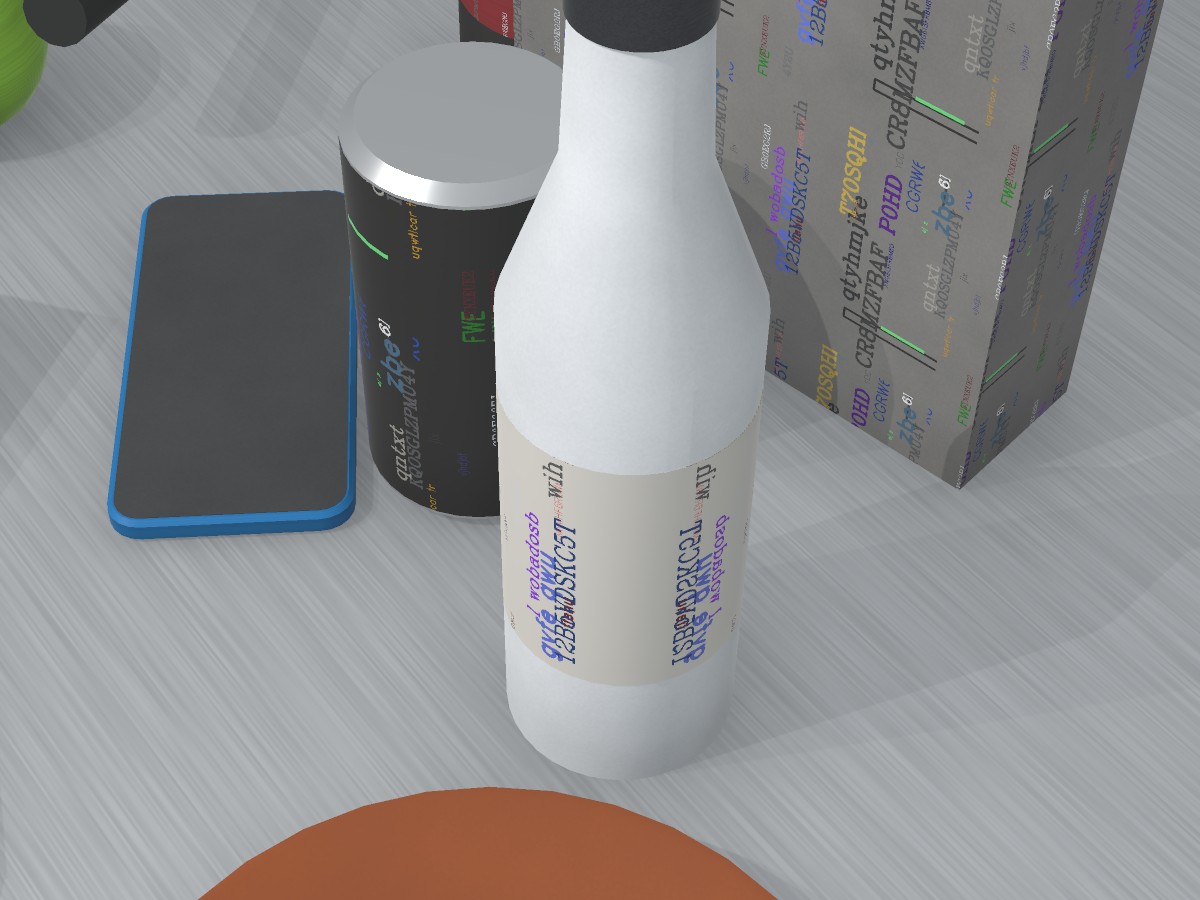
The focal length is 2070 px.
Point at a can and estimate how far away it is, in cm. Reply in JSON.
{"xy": [440, 253], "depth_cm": 51.1}
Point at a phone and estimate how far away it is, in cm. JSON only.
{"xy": [238, 369], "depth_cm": 61.7}
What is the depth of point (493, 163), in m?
0.505
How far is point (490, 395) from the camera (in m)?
0.547
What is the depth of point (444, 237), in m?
0.507
